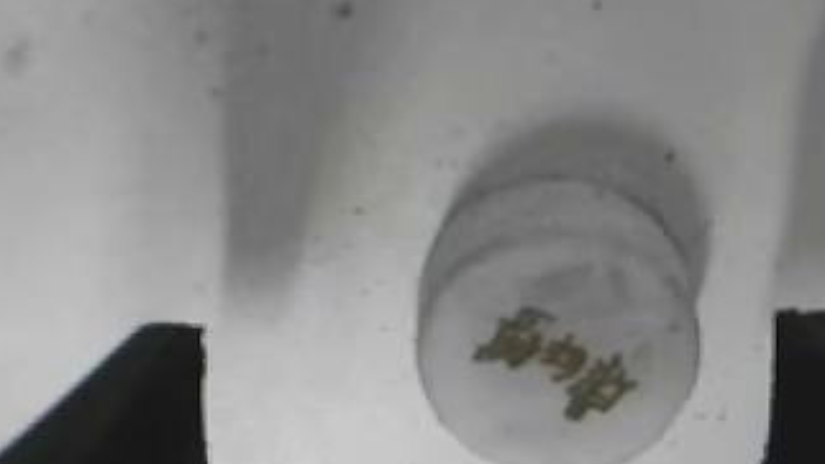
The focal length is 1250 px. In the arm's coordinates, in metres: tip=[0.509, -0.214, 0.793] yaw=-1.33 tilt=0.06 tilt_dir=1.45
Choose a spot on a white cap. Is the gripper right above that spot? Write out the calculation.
White cap: pixel (559, 324)
Spot straight below the gripper: (496, 367)
Error right in the image ≈ 0.006 m
Error up in the image ≈ 0.005 m
Image right, in the arm's axes = (cos(yaw), sin(yaw)) = (cos(-1.33), sin(-1.33)) = (0.238, -0.971)
Image up, in the arm's axes = (-sin(yaw), cos(yaw)) = (0.971, 0.238)
Move = error right × image right + error up × image up = 0.006 × (0.238, -0.971) + 0.005 × (0.971, 0.238) = (0.006, -0.005) m
New position = tip + move = (0.509, -0.214) + (0.006, -0.005) = (0.515, -0.219) m
Distance to move = √(0.006² + (-0.005)²) = 0.008 m
Lined up (within 0.02 m)? 0.008 < 0.02, so yes
